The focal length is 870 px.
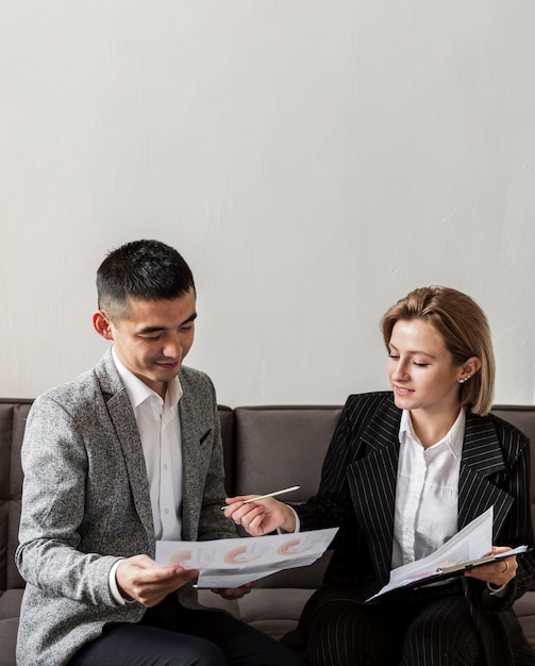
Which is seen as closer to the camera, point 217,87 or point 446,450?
point 446,450

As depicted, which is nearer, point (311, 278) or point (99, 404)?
point (99, 404)

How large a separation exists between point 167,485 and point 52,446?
27 cm

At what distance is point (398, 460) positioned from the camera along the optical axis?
1944mm

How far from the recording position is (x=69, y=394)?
1668 mm

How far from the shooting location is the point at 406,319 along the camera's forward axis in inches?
75.0

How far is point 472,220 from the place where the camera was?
2.51 meters

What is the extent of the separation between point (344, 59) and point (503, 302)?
2.73 feet

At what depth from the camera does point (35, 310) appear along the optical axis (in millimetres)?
2453

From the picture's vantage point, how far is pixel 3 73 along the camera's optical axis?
7.82 feet

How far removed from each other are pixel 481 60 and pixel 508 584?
1.45m

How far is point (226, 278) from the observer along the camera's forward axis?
2492 millimetres

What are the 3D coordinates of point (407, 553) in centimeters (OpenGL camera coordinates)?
(31, -48, -191)

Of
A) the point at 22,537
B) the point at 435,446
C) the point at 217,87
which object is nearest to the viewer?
the point at 22,537

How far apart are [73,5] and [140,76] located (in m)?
0.26

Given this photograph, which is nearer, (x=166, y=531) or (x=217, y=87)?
(x=166, y=531)

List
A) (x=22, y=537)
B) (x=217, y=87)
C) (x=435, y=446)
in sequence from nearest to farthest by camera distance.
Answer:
(x=22, y=537) → (x=435, y=446) → (x=217, y=87)

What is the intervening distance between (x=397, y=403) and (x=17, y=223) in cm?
120

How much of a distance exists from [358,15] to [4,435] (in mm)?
1478

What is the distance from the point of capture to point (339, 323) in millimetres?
2529

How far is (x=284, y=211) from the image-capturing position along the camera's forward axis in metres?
2.48

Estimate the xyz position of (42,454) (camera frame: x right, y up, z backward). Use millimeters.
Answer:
(-413, -223, -1604)

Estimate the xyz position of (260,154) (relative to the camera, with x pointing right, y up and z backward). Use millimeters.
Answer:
(-21, 499, -2453)
